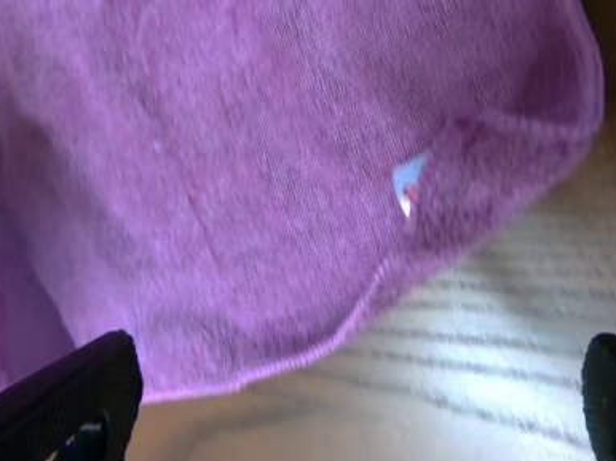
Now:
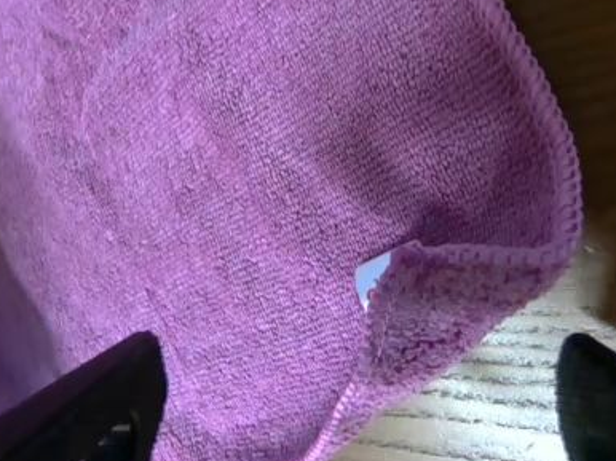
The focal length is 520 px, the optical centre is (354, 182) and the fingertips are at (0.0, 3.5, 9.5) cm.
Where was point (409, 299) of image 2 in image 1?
[454, 165]
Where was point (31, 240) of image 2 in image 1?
[75, 153]
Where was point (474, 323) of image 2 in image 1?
[505, 198]
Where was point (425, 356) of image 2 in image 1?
[460, 227]
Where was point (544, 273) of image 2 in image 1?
[570, 148]
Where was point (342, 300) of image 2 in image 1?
[376, 199]
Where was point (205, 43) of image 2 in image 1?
out of view
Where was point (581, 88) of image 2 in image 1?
[609, 11]
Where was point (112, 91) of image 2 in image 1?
[172, 10]
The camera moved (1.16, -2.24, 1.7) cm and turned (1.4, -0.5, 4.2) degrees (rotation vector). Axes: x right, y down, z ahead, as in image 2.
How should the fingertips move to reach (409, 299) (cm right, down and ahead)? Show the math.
Same point in image 1: (454, 165)
Lens distortion: small
Corrected for the turn = (454, 165) rotated by (-1.4, 0.5, -4.2) degrees = (458, 170)
Disparity in y = 170 - 299 = -129 px
Pixels from centre = 170 - 182 = -12 px
Depth = (focal length · move down - pixels from centre · move ahead) / disparity = (520 · (-2.24) - (-12) · 1.7) / (-129) = (-1164.8 - (-20.4)) / (-129) = -1144.4 / (-129) = 8.9 cm
Right of the camera = (x - centre x) · depth / focal length = (409 - 354) · 8.9 / 520 = 0.9 cm
Down from the camera = (y - centre y) · depth / focal length = (299 - 182) · 8.9 / 520 = 2.0 cm
Offset = (right, down, depth) - fingertips = (0.9, 2.0, 8.9) - (0.0, 3.5, 9.5) = (0.9, -1.5, -0.6) cm
If I closed now, would that point be between the fingertips? maybe
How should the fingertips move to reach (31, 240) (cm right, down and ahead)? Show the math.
Same point in image 1: (75, 153)
Lens distortion: small
Corrected for the turn = (75, 153) rotated by (-1.4, 0.5, -4.2) degrees = (80, 186)
Disparity in y = 186 - 240 = -54 px
Pixels from centre = 186 - 182 = 4 px
Depth = (focal length · move down - pixels from centre · move ahead) / disparity = (520 · (-2.24) - 4 · 1.7) / (-54) = (-1164.8 - 6.8) / (-54) = -1171.6 / (-54) = 21.7 cm
Right of the camera = (x - centre x) · depth / focal length = (31 - 354) · 21.7 / 520 = -13.5 cm
Down from the camera = (y - centre y) · depth / focal length = (240 - 182) · 21.7 / 520 = 2.4 cm
Offset = (right, down, depth) - fingertips = (-13.5, 2.4, 21.7) - (0.0, 3.5, 9.5) = (-13.5, -1.1, 12.2) cm
If I closed now, would that point be between the fingertips? no
